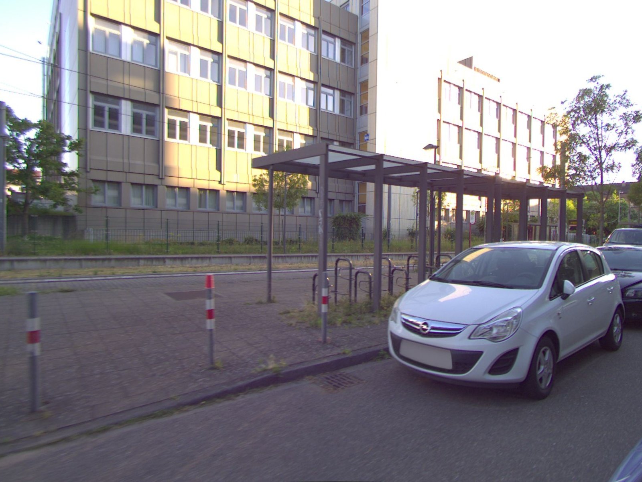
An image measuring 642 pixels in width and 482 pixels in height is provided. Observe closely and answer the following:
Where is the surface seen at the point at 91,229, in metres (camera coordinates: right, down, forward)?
(-12.93, -0.64, 23.09)

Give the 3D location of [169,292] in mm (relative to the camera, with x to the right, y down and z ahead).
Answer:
(-2970, 976, 8007)

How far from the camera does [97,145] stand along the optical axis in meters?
25.6

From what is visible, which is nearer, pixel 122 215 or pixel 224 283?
pixel 224 283

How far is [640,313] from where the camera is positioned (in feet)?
21.3

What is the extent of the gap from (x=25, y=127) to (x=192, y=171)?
376 inches

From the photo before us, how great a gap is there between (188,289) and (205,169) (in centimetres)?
2277

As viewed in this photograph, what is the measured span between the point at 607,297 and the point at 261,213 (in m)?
28.8

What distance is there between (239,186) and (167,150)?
18.7 ft

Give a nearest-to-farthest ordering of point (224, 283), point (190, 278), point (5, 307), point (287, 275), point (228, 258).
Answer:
point (5, 307) < point (224, 283) < point (190, 278) < point (287, 275) < point (228, 258)

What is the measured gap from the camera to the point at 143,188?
27.4 m

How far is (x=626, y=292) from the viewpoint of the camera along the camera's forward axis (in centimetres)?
564

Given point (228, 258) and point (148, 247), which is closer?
point (228, 258)

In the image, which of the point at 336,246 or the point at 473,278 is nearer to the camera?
the point at 473,278

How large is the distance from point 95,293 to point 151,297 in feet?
3.63

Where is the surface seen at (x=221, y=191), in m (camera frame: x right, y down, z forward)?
(-7.49, -3.58, 30.34)

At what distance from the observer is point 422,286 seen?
15.4 feet

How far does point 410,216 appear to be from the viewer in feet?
127

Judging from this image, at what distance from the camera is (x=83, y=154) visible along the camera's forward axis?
2511 cm

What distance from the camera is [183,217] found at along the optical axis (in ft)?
94.4

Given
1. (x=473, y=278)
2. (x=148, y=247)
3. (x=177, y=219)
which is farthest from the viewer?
(x=177, y=219)

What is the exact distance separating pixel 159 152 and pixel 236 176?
5.73 meters

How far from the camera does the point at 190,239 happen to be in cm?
2635
